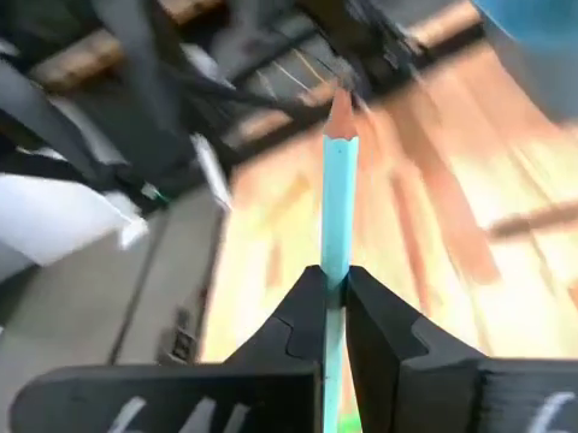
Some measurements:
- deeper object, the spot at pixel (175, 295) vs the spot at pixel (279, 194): The spot at pixel (175, 295).
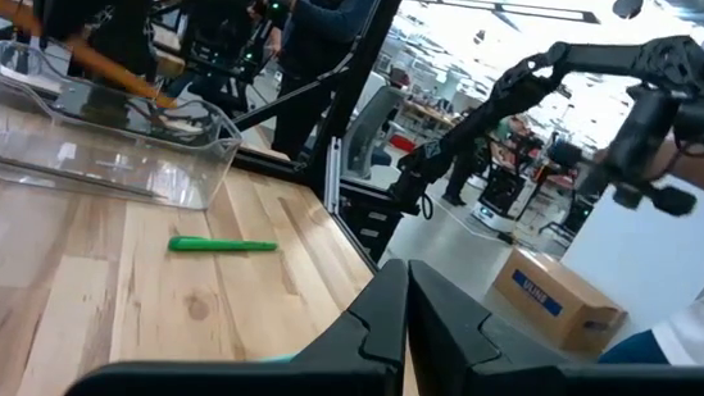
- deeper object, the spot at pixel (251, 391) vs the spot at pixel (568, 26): The spot at pixel (568, 26).
